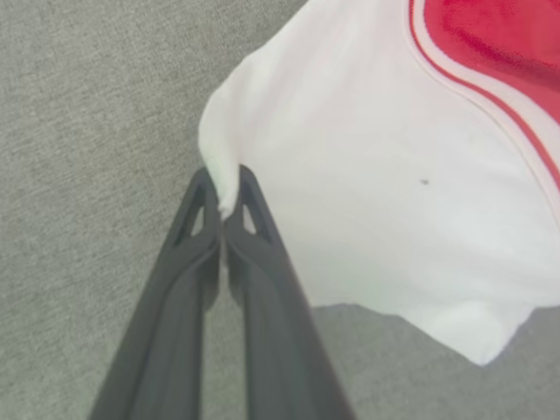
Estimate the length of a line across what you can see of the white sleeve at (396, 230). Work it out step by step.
Physical span ≈ 13.7 cm
Endpoints: (287, 23), (462, 354)
Span in pixels = sqrt((462 - 287)^2 + (354 - 23)^2) = 374 px
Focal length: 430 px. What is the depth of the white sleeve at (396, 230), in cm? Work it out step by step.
Distance = focal length * physical span / span in pixels = 430 * 13.7 / 374 = 15.8 cm
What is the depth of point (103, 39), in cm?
18.1
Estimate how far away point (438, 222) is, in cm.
15.2
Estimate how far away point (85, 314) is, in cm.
15.4
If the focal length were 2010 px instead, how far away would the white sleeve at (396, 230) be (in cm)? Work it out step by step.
Distance = focal length * physical span / span in pixels = 2010 * 13.7 / 374 = 73.6 cm
